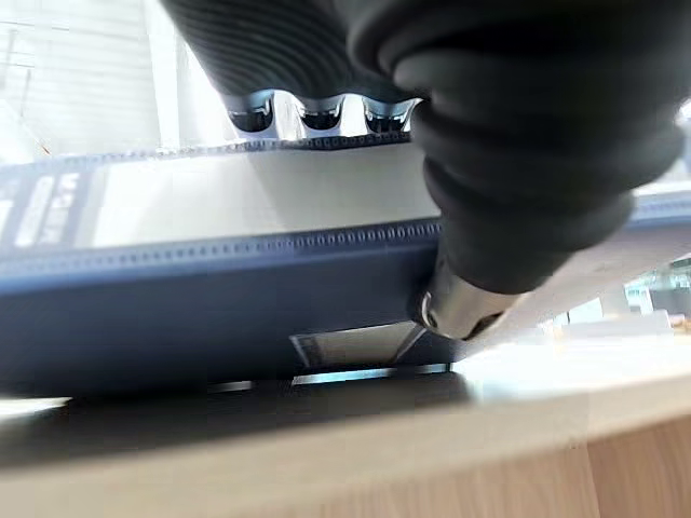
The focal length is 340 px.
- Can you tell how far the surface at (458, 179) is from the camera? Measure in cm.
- Its depth is about 6.2 cm.
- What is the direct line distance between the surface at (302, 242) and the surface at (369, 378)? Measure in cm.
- Straight line: 13.4 cm.
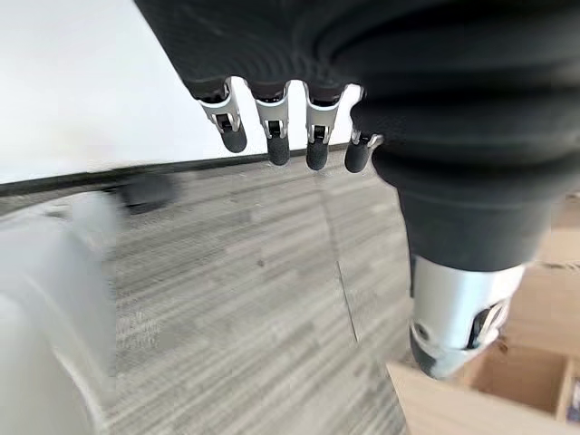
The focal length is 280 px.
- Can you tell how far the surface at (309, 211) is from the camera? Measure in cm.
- Its depth is about 87.1 cm.
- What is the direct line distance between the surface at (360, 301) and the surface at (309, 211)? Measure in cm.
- Straight line: 39.0 cm.
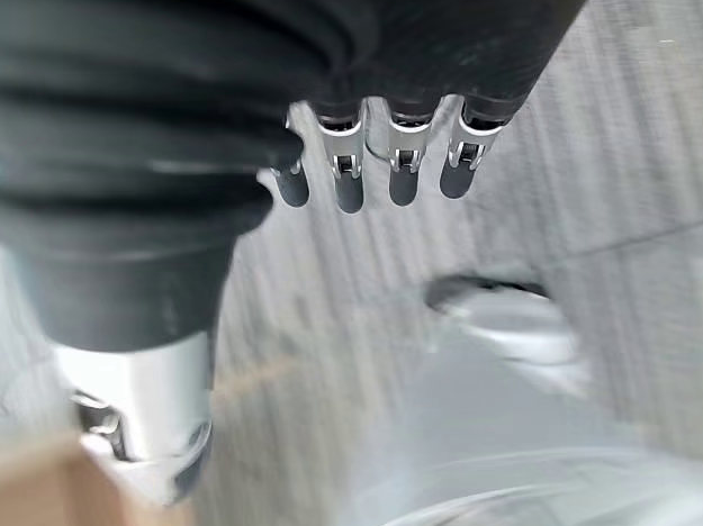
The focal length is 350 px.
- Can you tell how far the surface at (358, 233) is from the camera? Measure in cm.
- Its depth is about 64.7 cm.
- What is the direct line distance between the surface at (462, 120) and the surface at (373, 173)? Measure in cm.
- Straight line: 51.0 cm.
